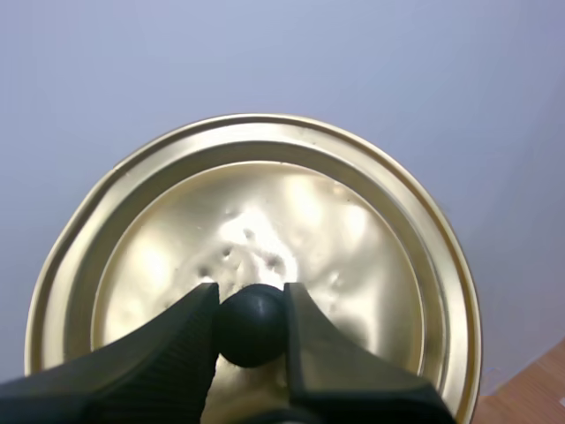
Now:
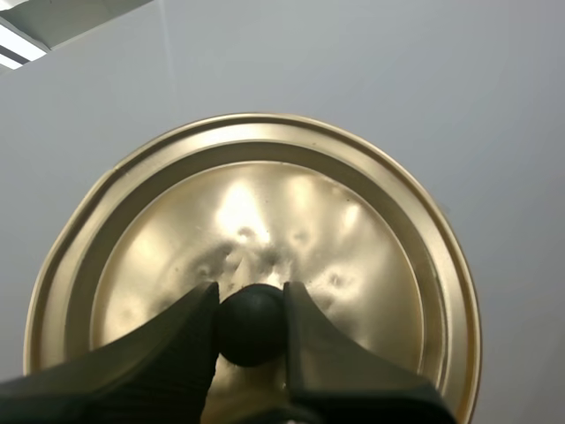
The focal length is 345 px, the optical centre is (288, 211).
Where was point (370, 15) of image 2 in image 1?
out of view
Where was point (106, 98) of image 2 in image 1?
out of view
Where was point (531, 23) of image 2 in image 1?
out of view
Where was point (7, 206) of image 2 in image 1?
out of view
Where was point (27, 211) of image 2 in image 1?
out of view
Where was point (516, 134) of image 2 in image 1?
out of view
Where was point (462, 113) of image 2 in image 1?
out of view
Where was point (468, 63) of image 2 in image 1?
out of view
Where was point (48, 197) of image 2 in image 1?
out of view
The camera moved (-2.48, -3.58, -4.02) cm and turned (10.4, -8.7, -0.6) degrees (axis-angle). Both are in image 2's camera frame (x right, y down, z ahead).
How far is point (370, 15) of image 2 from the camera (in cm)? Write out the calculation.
In image 1: out of view, so can't triangulate
Depth by eye ~ 26.1 cm
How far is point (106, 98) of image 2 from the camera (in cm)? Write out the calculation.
In image 1: out of view, so can't triangulate
Depth by eye ~ 25.8 cm
